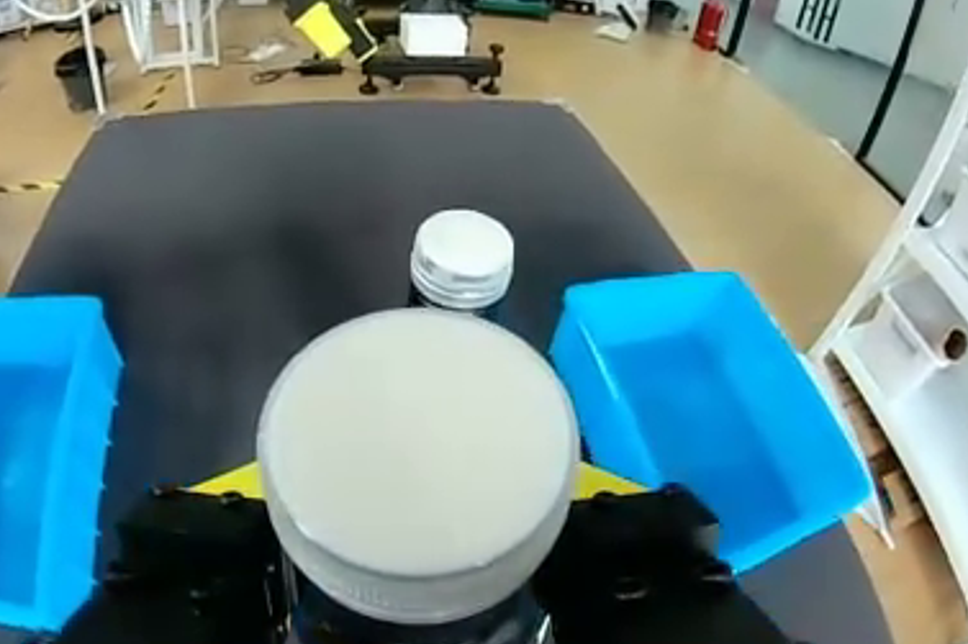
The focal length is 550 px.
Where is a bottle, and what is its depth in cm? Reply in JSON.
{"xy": [463, 247], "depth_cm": 20.8}
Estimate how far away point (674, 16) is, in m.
3.90
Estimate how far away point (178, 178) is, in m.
0.55
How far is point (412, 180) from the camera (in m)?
0.59
